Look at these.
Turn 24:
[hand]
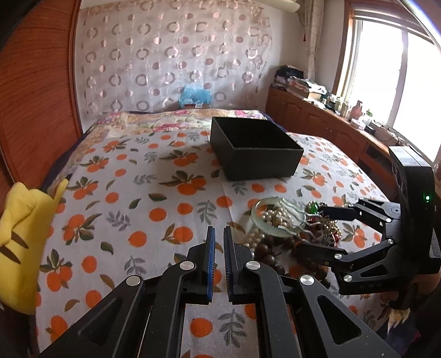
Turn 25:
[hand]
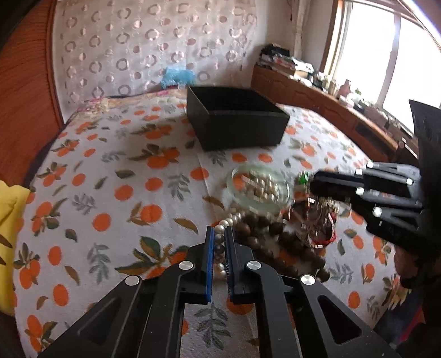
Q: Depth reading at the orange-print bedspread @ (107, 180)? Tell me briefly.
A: About 6.7in.
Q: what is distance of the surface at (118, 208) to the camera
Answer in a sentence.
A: That's 5.8in.
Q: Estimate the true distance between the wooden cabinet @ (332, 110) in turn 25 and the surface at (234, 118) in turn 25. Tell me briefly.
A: Looks like 54.9in.
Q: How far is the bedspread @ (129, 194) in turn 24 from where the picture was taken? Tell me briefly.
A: 8.5in, roughly.
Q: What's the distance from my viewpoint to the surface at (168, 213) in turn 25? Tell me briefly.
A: 6.1in.
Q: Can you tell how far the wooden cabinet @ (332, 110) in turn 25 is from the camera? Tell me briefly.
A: 44.5in from the camera.
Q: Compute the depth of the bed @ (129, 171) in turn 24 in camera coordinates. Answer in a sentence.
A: I'd say 9.9in.
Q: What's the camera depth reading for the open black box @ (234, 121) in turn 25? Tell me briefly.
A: Maybe 8.1in.
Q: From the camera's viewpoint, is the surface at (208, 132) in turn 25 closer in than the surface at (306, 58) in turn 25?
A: yes
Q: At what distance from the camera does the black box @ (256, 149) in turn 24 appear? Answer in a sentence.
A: I'd estimate 9.2in.
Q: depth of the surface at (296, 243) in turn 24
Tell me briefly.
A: 7.0in from the camera.
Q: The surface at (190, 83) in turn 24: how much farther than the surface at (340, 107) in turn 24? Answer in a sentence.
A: I'd say 16.9in.
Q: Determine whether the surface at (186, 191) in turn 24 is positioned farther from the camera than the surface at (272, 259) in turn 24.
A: yes
